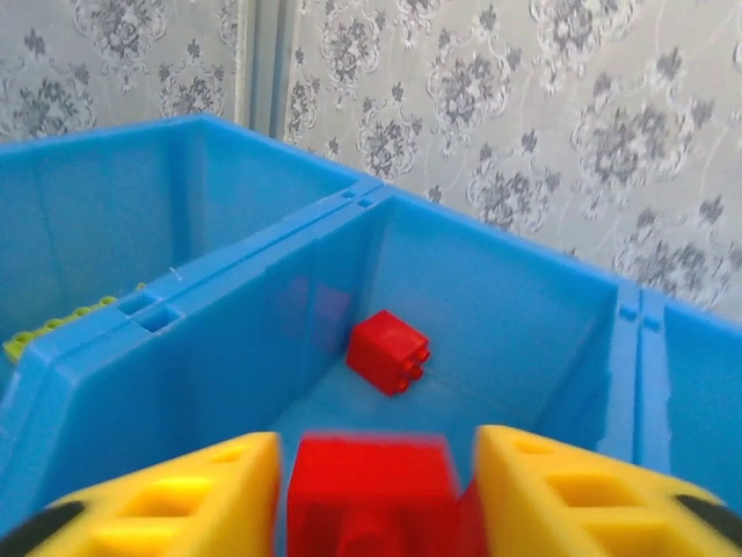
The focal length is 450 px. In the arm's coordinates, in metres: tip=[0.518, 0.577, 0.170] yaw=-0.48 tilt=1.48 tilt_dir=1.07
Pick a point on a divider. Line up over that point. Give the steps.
Divider: pixel (278, 244)
Going straight down, the gripper lands at: (377, 450)
Offset right in the image ≈ -0.039 m
Offset up in the image ≈ 0.114 m
Image right, in the arm's axes = (cos(yaw), sin(yaw)) = (cos(-0.48), sin(-0.48)) = (0.887, -0.462)
Image up, in the arm's axes = (-sin(yaw), cos(yaw)) = (0.462, 0.887)
Move = offset right × image right + offset up × image up = -0.039 × (0.887, -0.462) + 0.114 × (0.462, 0.887) = (0.018, 0.119) m
Goal = tip + move = (0.518, 0.577) + (0.018, 0.119) = (0.536, 0.696) m
Length of the move = √(0.018² + 0.119²) = 0.120 m
Lined up to begin with (within 0.02 m)? 0.120 ≥ 0.02, so no
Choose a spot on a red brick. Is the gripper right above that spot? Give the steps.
Red brick: pixel (368, 501)
Going straight down, the gripper lands at: (377, 450)
Offset right in the image ≈ -0.002 m
Offset up in the image ≈ -0.013 m
Image right, in the arm's axes = (cos(yaw), sin(yaw)) = (cos(-0.48), sin(-0.48)) = (0.887, -0.462)
Image up, in the arm's axes = (-sin(yaw), cos(yaw)) = (0.462, 0.887)
Move = offset right × image right + offset up × image up = -0.002 × (0.887, -0.462) + (-0.013) × (0.462, 0.887) = (-0.008, -0.011) m
Goal = tip + move = (0.518, 0.577) + (-0.008, -0.011) = (0.510, 0.566) m
Length of the move = √((-0.008)² + (-0.011)²) = 0.014 m
Lined up (within 0.02 m)? 0.014 < 0.02, so yes
